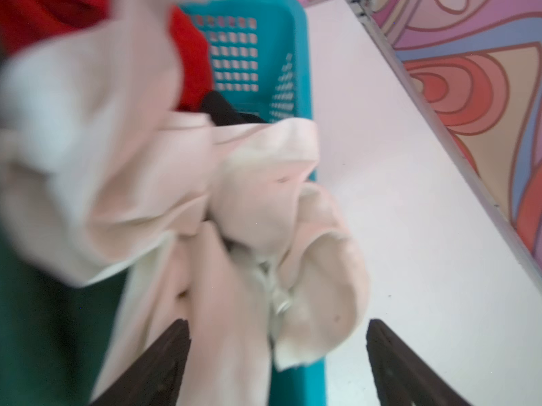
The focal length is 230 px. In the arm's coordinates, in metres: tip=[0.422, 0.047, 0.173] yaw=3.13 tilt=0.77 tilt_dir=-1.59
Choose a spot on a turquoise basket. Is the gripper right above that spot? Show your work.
Turquoise basket: at (262, 52)
Going straight down, the gripper lands at: (273, 298)
Offset right in the image ≈ -0.012 m
Offset up in the image ≈ 0.245 m
Image right, in the arm's axes = (cos(yaw), sin(yaw)) = (cos(3.13), sin(3.13)) = (-1.000, 0.012)
Image up, in the arm's axes = (-sin(yaw), cos(yaw)) = (-0.012, -1.000)
Move = offset right · image right + offset up · image up = -0.012 · (-1.000, 0.012) + 0.245 · (-0.012, -1.000) = (0.009, -0.245) m
New position = tip + move = (0.422, 0.047) + (0.009, -0.245) = (0.431, -0.198) m
Length of the move = √(0.009² + (-0.245)²) = 0.245 m
Lined up (within 0.02 m)? 0.245 ≥ 0.02, so no
